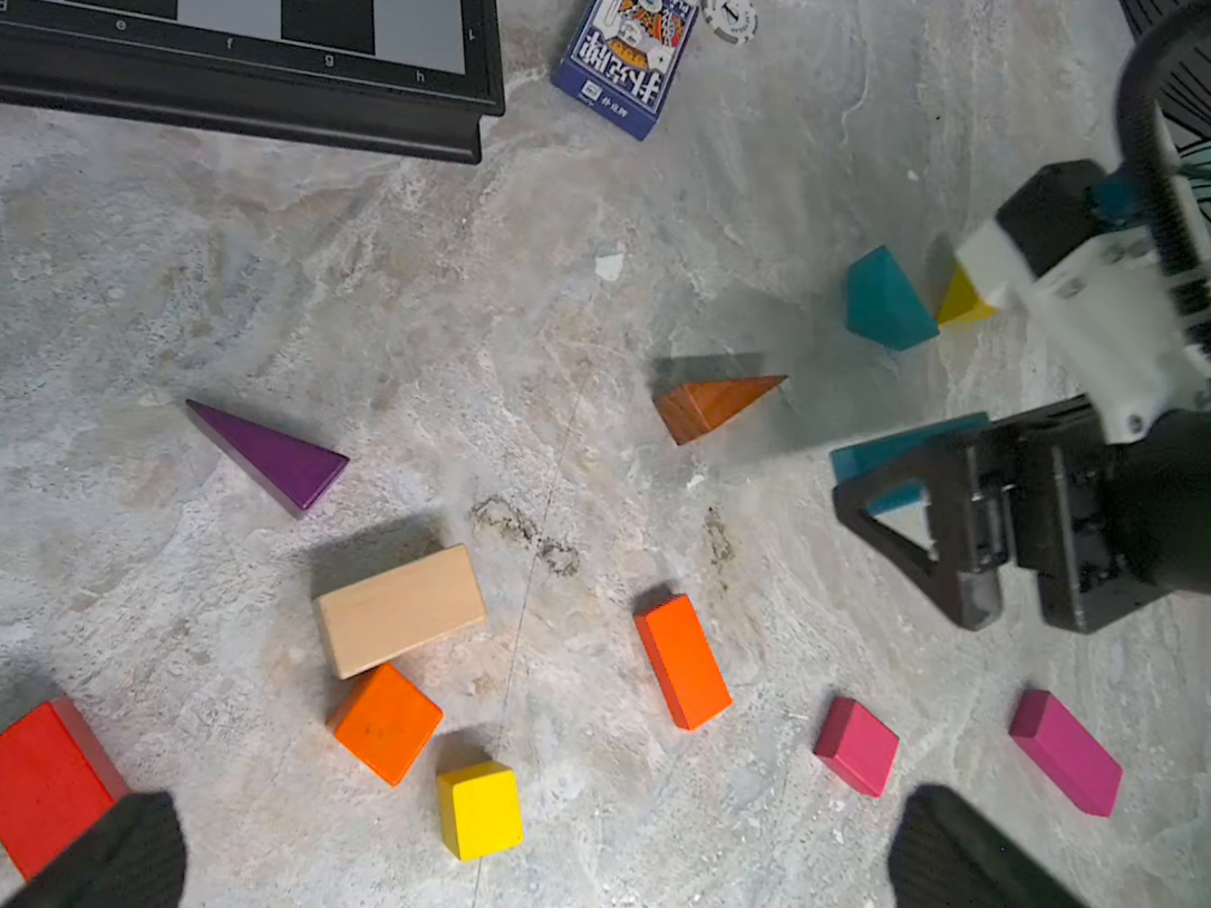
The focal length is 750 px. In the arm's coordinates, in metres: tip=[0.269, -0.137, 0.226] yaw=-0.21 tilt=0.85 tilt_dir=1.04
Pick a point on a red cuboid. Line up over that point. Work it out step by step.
Red cuboid: at (39, 781)
Spot straight below the gripper: (349, 719)
Offset right in the image ≈ -0.092 m
Offset up in the image ≈ -0.014 m
Image right, in the arm's axes = (cos(yaw), sin(yaw)) = (cos(-0.21), sin(-0.21)) = (0.978, -0.208)
Image up, in the arm's axes = (-sin(yaw), cos(yaw)) = (0.208, 0.978)
Move = offset right · image right + offset up · image up = -0.092 · (0.978, -0.208) + (-0.014) · (0.208, 0.978) = (-0.093, 0.005) m
New position = tip + move = (0.269, -0.137) + (-0.093, 0.005) = (0.176, -0.132) m
Length of the move = √((-0.093)² + 0.005²) = 0.093 m
Lined up to begin with (within 0.02 m)? 0.093 ≥ 0.02, so no
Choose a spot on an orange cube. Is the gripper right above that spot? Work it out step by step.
Orange cube: at (386, 723)
Spot straight below the gripper: (349, 719)
Offset right in the image ≈ 0.014 m
Offset up in the image ≈ -0.001 m
Image right, in the arm's axes = (cos(yaw), sin(yaw)) = (cos(-0.21), sin(-0.21)) = (0.978, -0.208)
Image up, in the arm's axes = (-sin(yaw), cos(yaw)) = (0.208, 0.978)
Move = offset right · image right + offset up · image up = 0.014 · (0.978, -0.208) + (-0.001) · (0.208, 0.978) = (0.013, -0.004) m
New position = tip + move = (0.269, -0.137) + (0.013, -0.004) = (0.282, -0.141) m
Length of the move = √(0.013² + (-0.004)²) = 0.014 m
Lined up (within 0.02 m)? 0.014 < 0.02, so yes
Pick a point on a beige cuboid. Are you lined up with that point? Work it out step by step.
Beige cuboid: at (399, 608)
Spot straight below the gripper: (349, 719)
Offset right in the image ≈ 0.016 m
Offset up in the image ≈ 0.035 m
Image right, in the arm's axes = (cos(yaw), sin(yaw)) = (cos(-0.21), sin(-0.21)) = (0.978, -0.208)
Image up, in the arm's axes = (-sin(yaw), cos(yaw)) = (0.208, 0.978)
Move = offset right · image right + offset up · image up = 0.016 · (0.978, -0.208) + 0.035 · (0.208, 0.978) = (0.023, 0.031) m
New position = tip + move = (0.269, -0.137) + (0.023, 0.031) = (0.292, -0.106) m
Length of the move = √(0.023² + 0.031²) = 0.039 m
Lined up (within 0.02 m)? 0.039 ≥ 0.02, so no
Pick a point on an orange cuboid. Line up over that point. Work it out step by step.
Orange cuboid: at (680, 660)
Spot straight below the gripper: (349, 719)
Offset right in the image ≈ 0.144 m
Offset up in the image ≈ 0.018 m
Image right, in the arm's axes = (cos(yaw), sin(yaw)) = (cos(-0.21), sin(-0.21)) = (0.978, -0.208)
Image up, in the arm's axes = (-sin(yaw), cos(yaw)) = (0.208, 0.978)
Move = offset right · image right + offset up · image up = 0.144 · (0.978, -0.208) + 0.018 · (0.208, 0.978) = (0.145, -0.012) m
New position = tip + move = (0.269, -0.137) + (0.145, -0.012) = (0.414, -0.149) m
Length of the move = √(0.145² + (-0.012)²) = 0.145 m
Lined up to begin with (within 0.02 m)? 0.145 ≥ 0.02, so no
